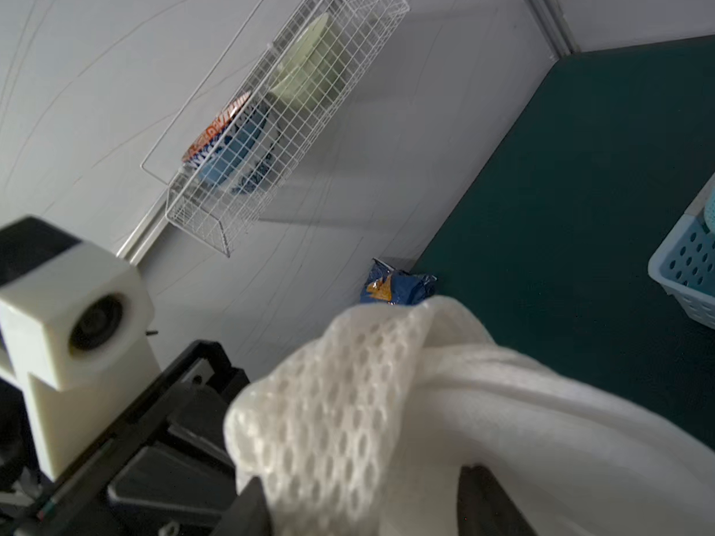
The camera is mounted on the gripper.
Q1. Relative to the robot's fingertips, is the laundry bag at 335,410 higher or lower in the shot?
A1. In the shot, the laundry bag at 335,410 appears higher than the robot's fingertips.

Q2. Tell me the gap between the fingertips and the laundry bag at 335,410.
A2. I'd put it at 3 cm.

